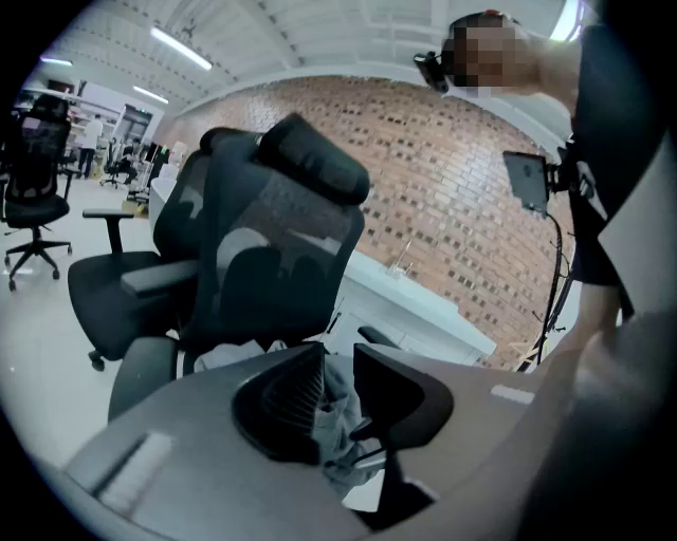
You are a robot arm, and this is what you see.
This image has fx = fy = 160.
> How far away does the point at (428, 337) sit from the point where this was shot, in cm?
Seen from the camera, the point at (428, 337) lies at a depth of 90.4cm.
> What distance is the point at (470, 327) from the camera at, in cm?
The point at (470, 327) is at a depth of 84.4cm.
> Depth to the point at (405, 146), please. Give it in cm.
The distance from the camera to the point at (405, 146) is 94.6cm.
